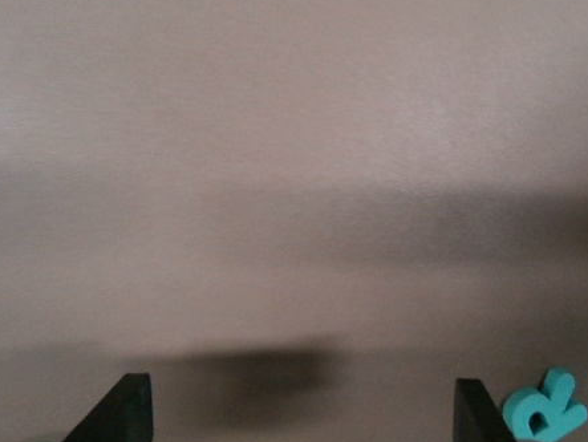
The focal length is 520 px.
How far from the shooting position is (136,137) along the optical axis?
18.4 centimetres

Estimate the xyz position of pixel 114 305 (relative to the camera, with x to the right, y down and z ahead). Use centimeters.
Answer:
(-6.3, 3.0, 18.9)

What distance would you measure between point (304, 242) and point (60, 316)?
0.09 metres

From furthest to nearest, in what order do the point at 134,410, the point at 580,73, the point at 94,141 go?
the point at 580,73 > the point at 94,141 > the point at 134,410

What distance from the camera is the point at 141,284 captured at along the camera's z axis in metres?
0.19

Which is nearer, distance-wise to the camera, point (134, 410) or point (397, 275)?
point (134, 410)

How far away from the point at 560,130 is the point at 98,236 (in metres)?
0.18

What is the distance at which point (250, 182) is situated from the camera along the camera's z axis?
0.19 m

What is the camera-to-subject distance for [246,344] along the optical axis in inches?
7.73

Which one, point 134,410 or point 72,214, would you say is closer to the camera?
point 134,410

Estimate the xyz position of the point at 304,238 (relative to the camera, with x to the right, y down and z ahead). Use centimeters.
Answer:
(0.4, 0.6, 19.5)

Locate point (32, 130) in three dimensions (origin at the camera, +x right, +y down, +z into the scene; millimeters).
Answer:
(-88, -31, 180)

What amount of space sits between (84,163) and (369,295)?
0.11 m

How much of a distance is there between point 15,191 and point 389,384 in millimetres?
155

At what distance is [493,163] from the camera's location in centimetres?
20.2

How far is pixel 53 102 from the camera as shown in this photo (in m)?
0.18

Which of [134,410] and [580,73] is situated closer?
[134,410]

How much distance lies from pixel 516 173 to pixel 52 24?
0.18 m

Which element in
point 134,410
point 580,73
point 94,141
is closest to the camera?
point 134,410

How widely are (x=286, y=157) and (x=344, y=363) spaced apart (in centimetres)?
8.3

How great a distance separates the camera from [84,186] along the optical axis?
18.4 centimetres

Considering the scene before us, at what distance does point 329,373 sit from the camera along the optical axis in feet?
0.66

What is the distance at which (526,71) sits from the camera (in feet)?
0.66
